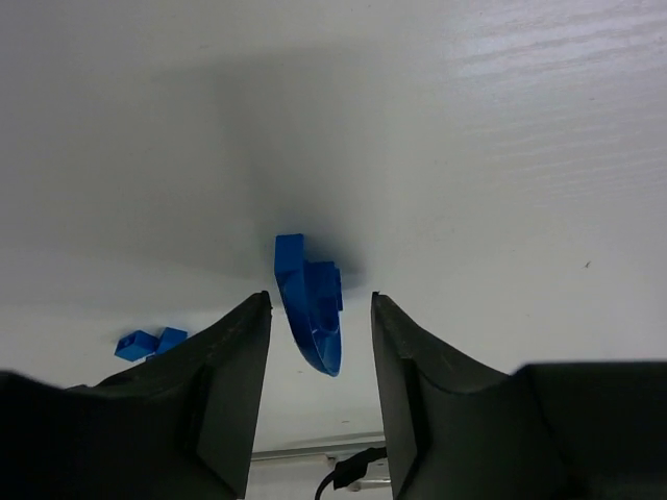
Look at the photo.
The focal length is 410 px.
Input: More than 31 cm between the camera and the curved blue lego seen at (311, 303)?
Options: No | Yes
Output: No
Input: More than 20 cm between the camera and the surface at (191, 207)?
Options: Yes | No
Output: No
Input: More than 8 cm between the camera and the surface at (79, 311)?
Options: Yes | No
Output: Yes
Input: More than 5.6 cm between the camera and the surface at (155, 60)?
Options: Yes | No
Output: Yes
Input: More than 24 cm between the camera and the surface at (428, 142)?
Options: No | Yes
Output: No
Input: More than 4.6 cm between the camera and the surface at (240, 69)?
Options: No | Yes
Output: Yes
